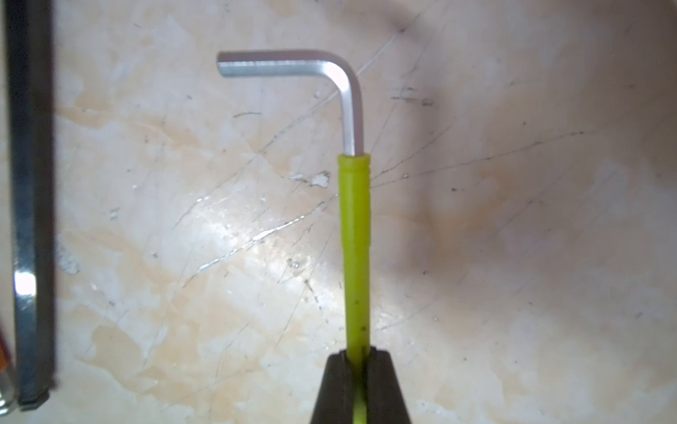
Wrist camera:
depth reading for the green-sleeved hex key near x=356, y=230 = 3 in
3D distance between the green-sleeved hex key near x=356, y=230 and pixel x=295, y=234 = 2 in
distance between pixel x=539, y=172 and pixel x=120, y=150 = 6 in
measured distance pixel x=501, y=200 to pixel x=383, y=219 = 2 in
pixel x=474, y=338 distance to camera = 5 in
